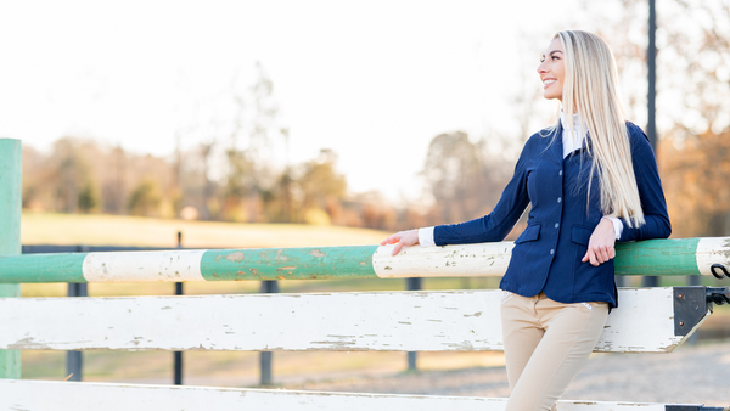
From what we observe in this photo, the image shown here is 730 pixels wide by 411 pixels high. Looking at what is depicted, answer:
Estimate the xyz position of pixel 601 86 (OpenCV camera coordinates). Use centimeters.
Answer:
(73, -37, 402)

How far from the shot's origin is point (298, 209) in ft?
262

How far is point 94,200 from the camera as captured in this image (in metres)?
71.6

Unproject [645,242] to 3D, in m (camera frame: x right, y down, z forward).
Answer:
(0.84, 0.11, 3.89)

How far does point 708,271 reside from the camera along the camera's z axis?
370 cm

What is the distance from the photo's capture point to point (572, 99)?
4.07 meters

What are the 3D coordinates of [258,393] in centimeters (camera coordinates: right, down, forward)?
(-37, 66, 460)

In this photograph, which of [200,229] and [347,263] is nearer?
[347,263]

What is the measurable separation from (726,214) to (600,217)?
5032 cm

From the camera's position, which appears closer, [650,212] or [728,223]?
[650,212]

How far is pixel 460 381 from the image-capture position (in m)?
13.5

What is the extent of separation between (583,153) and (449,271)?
0.62m

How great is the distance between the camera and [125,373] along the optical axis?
18.0 metres

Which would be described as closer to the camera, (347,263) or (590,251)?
(590,251)

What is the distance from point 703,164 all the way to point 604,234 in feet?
130

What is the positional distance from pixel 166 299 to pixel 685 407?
1.98 meters

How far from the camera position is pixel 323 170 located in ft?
258

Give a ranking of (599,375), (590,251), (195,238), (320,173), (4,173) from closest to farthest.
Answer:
(590,251)
(4,173)
(599,375)
(195,238)
(320,173)

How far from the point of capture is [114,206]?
2884 inches

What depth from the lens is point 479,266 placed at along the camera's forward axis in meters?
4.15

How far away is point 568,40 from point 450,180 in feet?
210

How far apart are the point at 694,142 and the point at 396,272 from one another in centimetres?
3951

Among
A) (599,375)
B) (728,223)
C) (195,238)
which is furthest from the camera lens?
(195,238)
